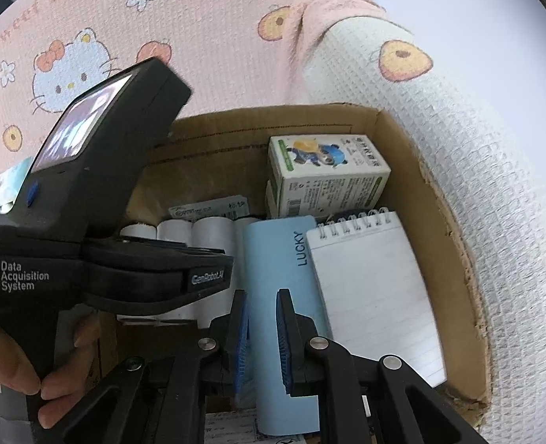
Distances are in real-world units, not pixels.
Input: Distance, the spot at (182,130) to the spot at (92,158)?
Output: 11.5 cm
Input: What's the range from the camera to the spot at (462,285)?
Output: 11.3 cm
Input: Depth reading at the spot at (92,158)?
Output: 5.8 cm
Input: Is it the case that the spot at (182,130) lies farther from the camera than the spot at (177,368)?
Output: yes
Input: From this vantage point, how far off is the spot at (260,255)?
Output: 16.9 cm
